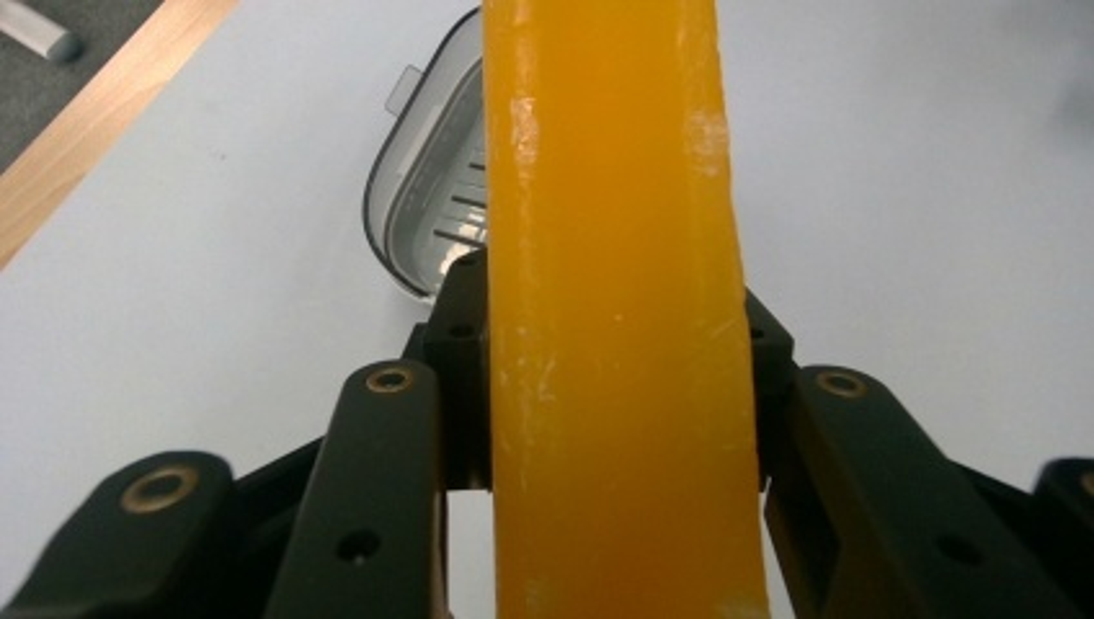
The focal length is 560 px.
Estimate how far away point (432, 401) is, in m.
0.073
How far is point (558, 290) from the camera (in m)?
0.074
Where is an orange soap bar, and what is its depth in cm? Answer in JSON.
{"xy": [620, 367], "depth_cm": 7.2}
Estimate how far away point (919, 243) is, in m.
0.242
